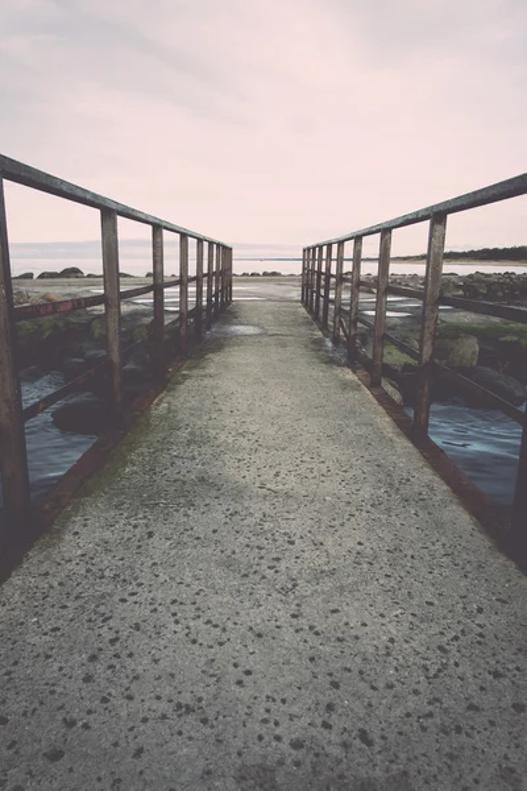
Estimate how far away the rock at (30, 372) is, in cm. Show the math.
Opposite edges: (19, 374), (42, 374)
Physical span ≈ 28.4 cm
Apparent span = 42 - 19 = 23 px
Focal length ≈ 550 px
Distance = focal length · physical span / apparent span = 550 · 28.4 / 23 = 679.1 cm
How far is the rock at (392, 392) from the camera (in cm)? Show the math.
Opposite edges: (381, 379), (403, 402)
Physical span ≈ 25.3 cm
Apparent span = √((403 - 381)² + (402 - 379)²) = 32 px
Distance = focal length · physical span / apparent span = 550 · 25.3 / 32 = 434.8 cm
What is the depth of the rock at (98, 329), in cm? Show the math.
Opposite edges: (96, 316), (98, 340)
Physical span ≈ 32.2 cm
Apparent span = √((98 - 96)² + (340 - 316)²) = 24 px
Distance = focal length · physical span / apparent span = 550 · 32.2 / 24 = 737.9 cm
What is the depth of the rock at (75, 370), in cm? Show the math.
Opposite edges: (62, 375), (87, 362)
Physical span ≈ 31.9 cm
Apparent span = √((87 - 62)² + (375 - 362)²) = 28 px
Distance = focal length · physical span / apparent span = 550 · 31.9 / 28 = 626.6 cm
